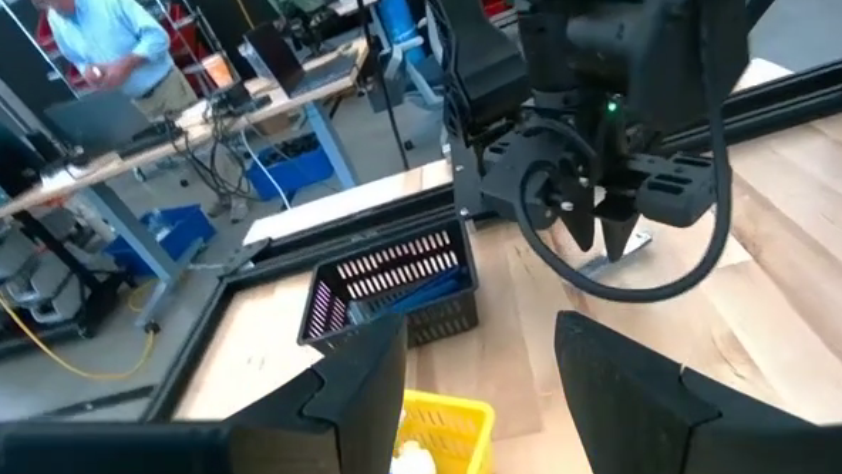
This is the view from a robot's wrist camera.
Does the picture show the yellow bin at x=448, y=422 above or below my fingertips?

Below

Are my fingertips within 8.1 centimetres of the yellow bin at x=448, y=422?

No

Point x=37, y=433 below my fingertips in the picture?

Yes

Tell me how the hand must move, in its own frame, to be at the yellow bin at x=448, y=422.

Left by 0.7 centimetres, down by 13.7 centimetres, forward by 13.3 centimetres

